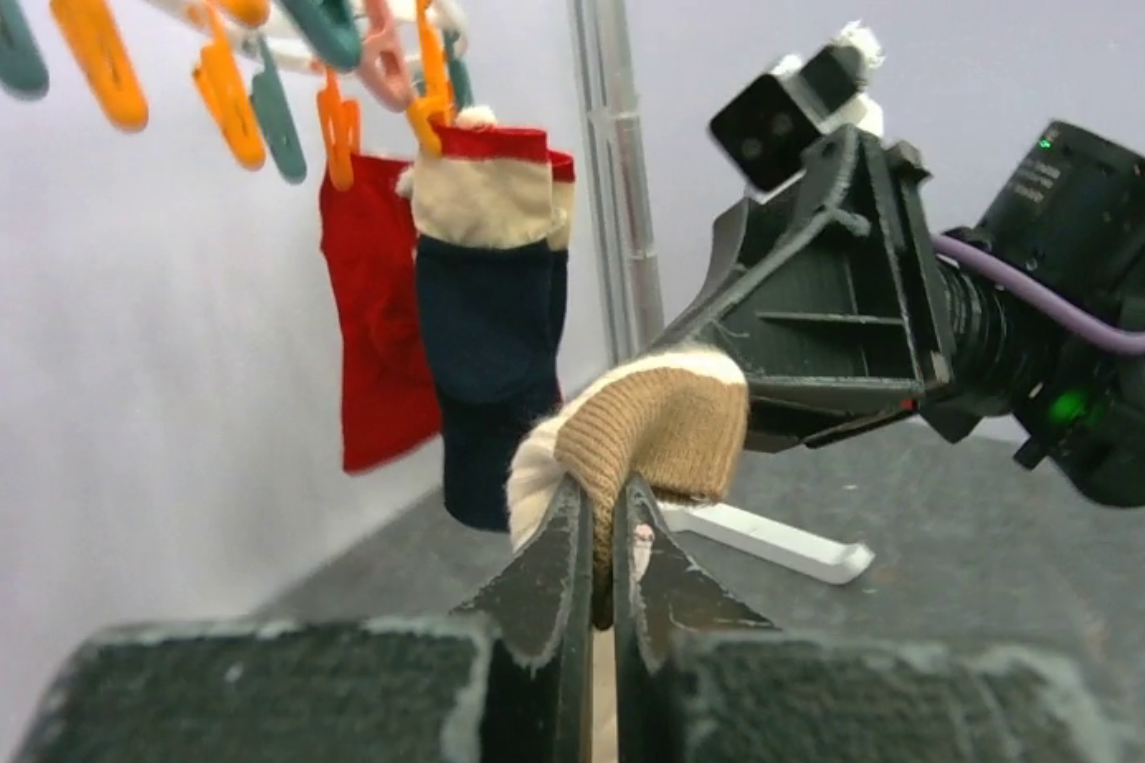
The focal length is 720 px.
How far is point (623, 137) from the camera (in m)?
0.503
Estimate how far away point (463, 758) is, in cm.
3.2
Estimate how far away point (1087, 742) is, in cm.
3.0
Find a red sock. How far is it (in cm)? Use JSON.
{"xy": [369, 227], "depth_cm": 44.8}
